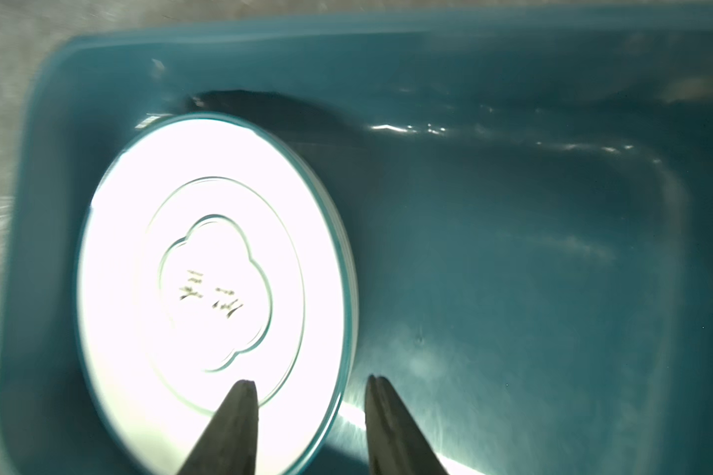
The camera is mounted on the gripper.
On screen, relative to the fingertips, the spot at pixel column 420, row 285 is higher.
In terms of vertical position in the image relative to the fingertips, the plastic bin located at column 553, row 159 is further up.
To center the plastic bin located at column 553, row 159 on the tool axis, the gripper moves 11.7 cm to the right and 3.4 cm up.
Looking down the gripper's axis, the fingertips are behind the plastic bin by 8.5 cm.
